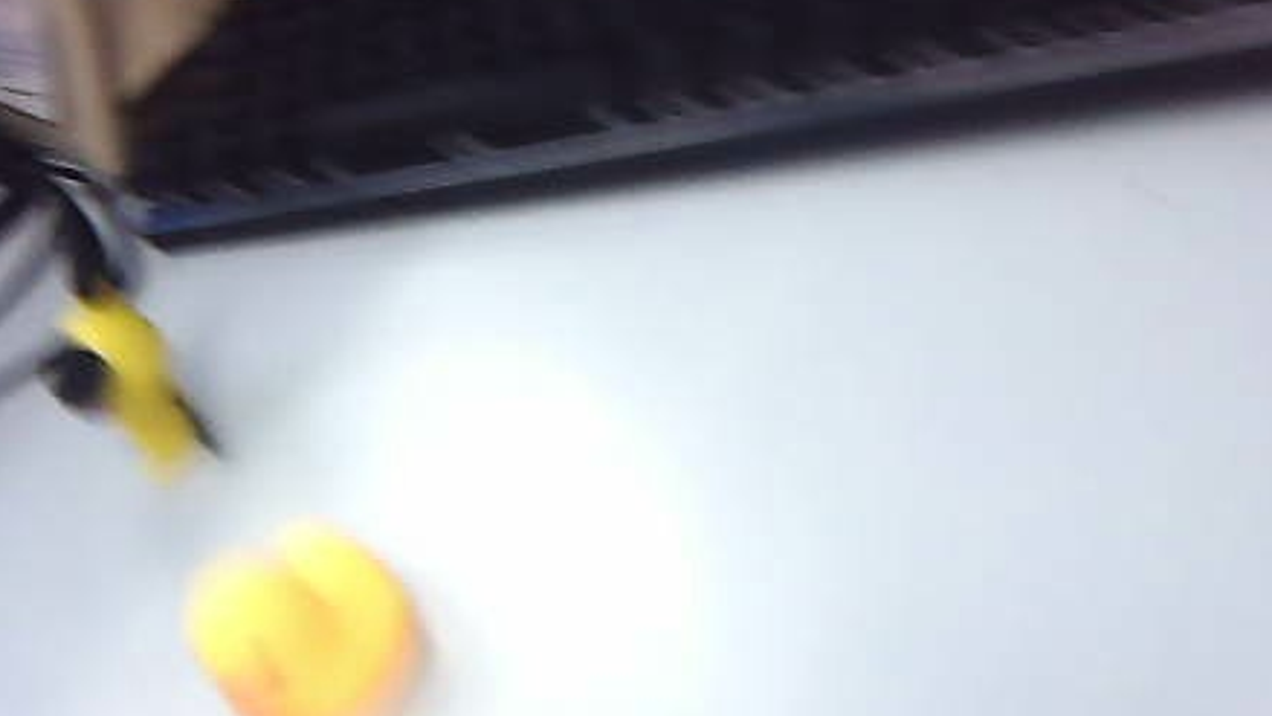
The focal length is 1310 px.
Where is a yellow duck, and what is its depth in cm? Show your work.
Position in the image: (302, 633)
Opposite edges: (225, 697), (391, 572)
Size in pixels = √((391 - 225)² + (697 - 572)²) = 208 px
Actual size ≈ 4.4 cm
Depth = focal length · actual size / size in pixels = 1310 · 4.4 / 208 = 27.7 cm
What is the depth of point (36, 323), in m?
0.467
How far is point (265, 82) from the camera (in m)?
0.454
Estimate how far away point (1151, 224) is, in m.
0.319
